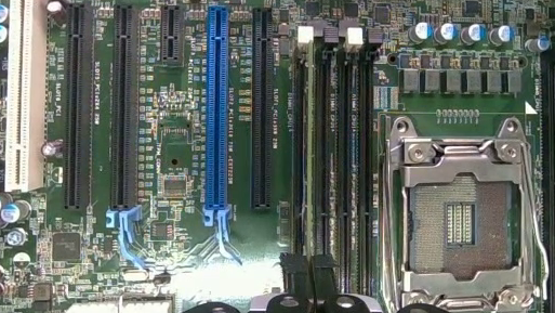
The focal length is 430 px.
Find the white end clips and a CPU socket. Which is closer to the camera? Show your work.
White end clips: at (304, 36), depth ≈ 18.6 cm
CPU socket: at (462, 219), depth ≈ 20.7 cm
Depths: 18.6 < 20.7
Answer: white end clips
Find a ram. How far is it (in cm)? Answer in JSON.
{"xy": [312, 171], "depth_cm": 20.1}
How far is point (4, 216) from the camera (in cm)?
18.3
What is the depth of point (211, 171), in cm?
19.4
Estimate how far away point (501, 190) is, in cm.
20.9
